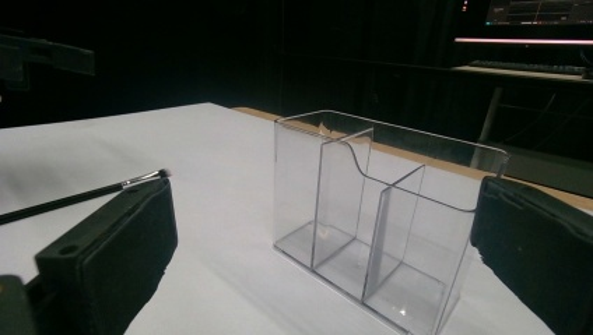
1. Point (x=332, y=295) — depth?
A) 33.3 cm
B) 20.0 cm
B) 20.0 cm
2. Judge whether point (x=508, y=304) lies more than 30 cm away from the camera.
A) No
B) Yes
A) No
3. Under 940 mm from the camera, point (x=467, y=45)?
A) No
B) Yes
A) No
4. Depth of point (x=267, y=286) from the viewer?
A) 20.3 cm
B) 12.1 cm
A) 20.3 cm
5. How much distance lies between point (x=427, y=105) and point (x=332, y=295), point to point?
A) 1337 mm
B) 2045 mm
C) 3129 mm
B) 2045 mm
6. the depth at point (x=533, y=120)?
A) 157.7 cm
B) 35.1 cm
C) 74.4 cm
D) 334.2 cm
A) 157.7 cm
